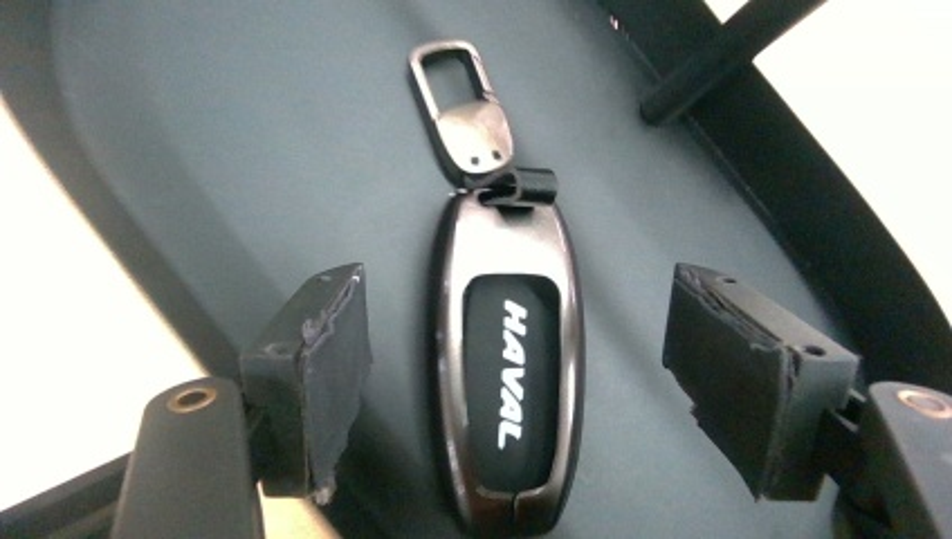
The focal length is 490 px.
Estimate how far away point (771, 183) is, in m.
0.15
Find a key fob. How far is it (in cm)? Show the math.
Pixel: (510, 346)
Opposite edges: (438, 362), (582, 362)
Span in pixels = 582 − 438 = 144 px
Real span ≈ 3.2 cm
Distance from the camera = focal length × real span / span in pixels = 490 × 3.2 / 144 = 10.9 cm
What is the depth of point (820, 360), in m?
0.07
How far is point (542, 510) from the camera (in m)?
0.12
